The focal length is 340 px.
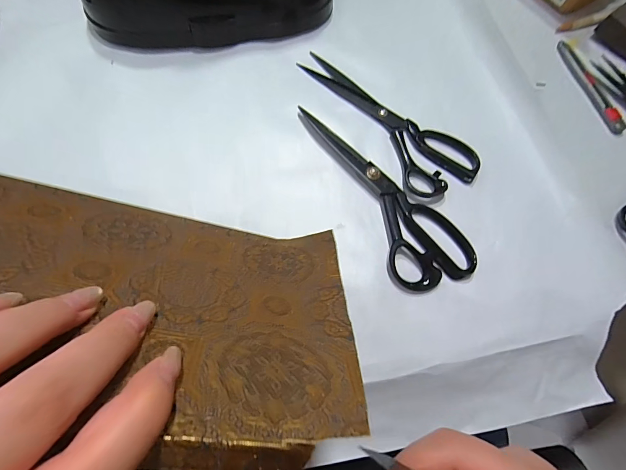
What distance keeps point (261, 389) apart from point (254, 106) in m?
0.342

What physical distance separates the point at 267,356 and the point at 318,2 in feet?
1.490

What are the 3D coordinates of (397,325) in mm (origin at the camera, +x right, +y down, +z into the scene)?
(78, 84, 314)

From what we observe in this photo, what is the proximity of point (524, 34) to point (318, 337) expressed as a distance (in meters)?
0.490

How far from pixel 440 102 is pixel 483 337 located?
10.71 inches

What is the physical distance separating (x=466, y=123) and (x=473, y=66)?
3.27 inches

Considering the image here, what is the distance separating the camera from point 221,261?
8.40 inches

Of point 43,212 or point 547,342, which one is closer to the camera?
point 43,212

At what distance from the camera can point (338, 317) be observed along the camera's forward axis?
0.623 feet

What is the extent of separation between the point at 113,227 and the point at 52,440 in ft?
0.450

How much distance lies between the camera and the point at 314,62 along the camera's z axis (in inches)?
16.56

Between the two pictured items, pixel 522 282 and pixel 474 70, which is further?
pixel 474 70

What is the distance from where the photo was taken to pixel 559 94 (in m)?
0.404

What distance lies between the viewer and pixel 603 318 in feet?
1.034

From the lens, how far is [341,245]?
33.4cm

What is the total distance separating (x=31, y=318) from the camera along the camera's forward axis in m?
0.116

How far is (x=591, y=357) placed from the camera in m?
0.319

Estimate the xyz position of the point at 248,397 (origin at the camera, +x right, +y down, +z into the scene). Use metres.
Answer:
(-0.026, 0.065, 0.135)

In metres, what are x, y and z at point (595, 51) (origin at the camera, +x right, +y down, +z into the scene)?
(0.366, -0.237, 0.436)

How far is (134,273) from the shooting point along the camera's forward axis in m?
0.178

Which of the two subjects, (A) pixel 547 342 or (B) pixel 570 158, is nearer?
(A) pixel 547 342

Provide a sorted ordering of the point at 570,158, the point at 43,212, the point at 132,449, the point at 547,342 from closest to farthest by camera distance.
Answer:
1. the point at 132,449
2. the point at 43,212
3. the point at 547,342
4. the point at 570,158

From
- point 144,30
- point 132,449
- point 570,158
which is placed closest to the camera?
point 132,449
